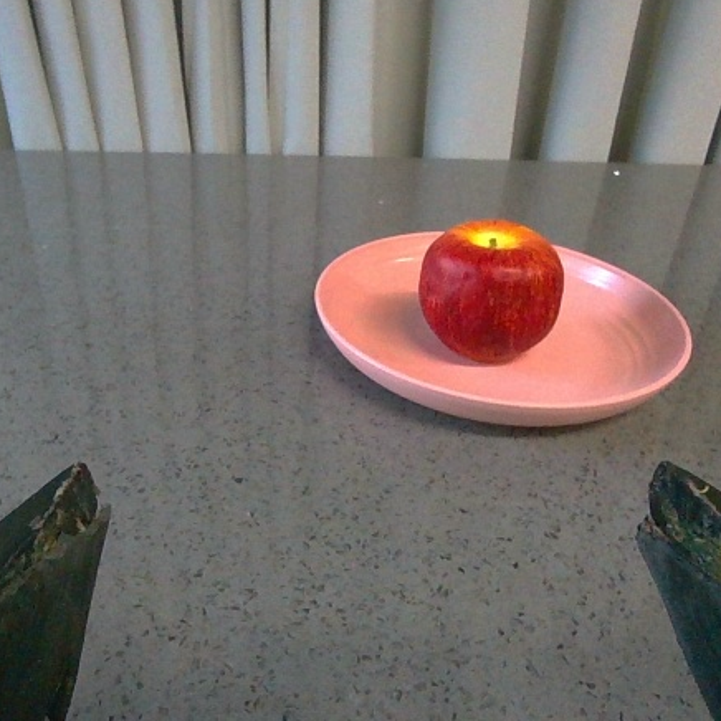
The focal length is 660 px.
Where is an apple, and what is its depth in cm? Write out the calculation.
Position in the image: (491, 273)
Edge pixels: (419, 291), (563, 291)
Size in the image = 563 - 419 = 144 px
Physical size ≈ 6.9 cm
Distance from the camera = focal length × physical size / size in the image = 660 × 6.9 / 144 = 31.6 cm
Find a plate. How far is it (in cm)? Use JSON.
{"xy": [617, 344], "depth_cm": 35.7}
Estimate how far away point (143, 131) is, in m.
0.719
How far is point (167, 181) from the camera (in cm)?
64.1
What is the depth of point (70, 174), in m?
0.651
